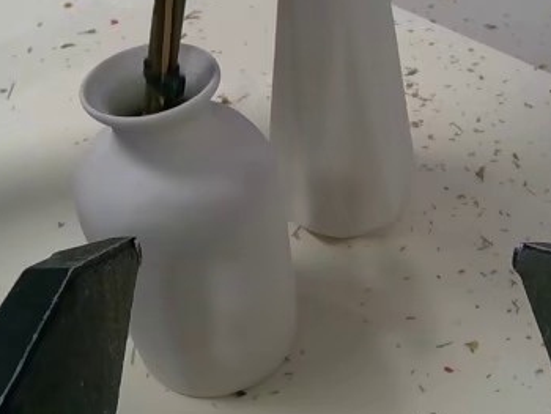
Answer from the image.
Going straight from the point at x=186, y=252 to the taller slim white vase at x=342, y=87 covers 108 mm.
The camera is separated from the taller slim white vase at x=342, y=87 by 269 mm.
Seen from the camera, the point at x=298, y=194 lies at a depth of 317 mm.
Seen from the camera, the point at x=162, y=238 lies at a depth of 202 mm.
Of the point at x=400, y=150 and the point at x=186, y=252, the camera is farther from the point at x=400, y=150.
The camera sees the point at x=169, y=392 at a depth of 272 mm.
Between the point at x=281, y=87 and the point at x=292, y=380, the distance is 131 mm.
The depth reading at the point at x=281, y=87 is 288 mm.
